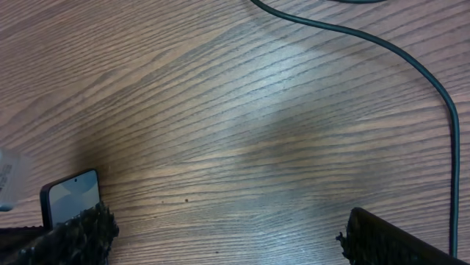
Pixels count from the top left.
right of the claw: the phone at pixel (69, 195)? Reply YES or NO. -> NO
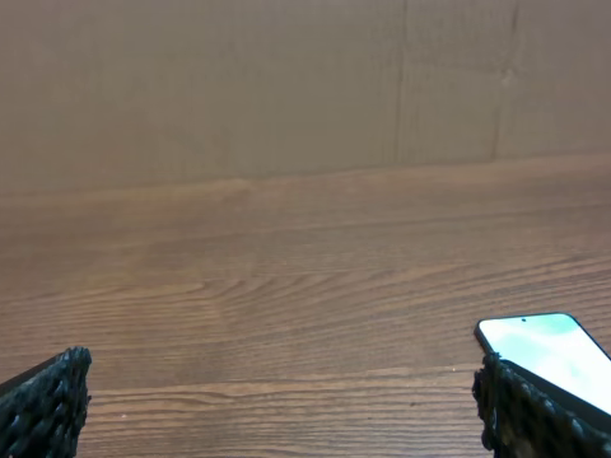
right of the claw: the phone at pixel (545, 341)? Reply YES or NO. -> YES
